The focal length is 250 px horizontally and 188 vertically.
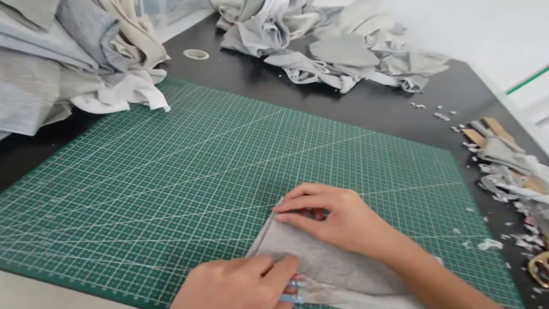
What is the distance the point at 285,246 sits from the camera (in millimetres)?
270

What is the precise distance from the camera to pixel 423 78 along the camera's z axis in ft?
2.514

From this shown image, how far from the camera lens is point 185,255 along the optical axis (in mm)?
233

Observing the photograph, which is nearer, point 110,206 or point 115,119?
point 110,206

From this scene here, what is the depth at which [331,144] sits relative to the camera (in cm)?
45.5

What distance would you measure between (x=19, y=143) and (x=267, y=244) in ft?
1.191

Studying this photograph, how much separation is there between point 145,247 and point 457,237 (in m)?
0.411

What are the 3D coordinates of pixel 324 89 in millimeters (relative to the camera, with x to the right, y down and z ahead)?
(115, -207, 646)

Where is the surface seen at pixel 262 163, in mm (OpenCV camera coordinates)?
(-21, 18, 368)

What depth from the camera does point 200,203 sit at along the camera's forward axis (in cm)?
28.5

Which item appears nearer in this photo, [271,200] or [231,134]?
[271,200]

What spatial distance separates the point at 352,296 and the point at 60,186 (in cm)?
35.0

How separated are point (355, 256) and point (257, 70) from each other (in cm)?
59.7

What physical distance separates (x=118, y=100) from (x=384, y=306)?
1.576ft

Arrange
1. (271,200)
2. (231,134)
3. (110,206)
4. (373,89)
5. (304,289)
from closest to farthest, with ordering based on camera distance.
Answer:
(304,289), (110,206), (271,200), (231,134), (373,89)

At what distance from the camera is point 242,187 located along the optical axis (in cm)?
32.2

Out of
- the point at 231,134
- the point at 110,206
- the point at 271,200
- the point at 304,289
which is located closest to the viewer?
the point at 304,289

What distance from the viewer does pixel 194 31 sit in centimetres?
84.1

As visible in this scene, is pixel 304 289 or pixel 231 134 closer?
pixel 304 289

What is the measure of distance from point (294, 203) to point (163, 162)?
0.188 m

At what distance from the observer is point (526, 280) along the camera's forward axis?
14.15 inches

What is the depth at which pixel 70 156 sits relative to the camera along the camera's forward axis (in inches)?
10.89

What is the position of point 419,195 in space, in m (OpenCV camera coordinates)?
(0.220, 0.087, 0.419)
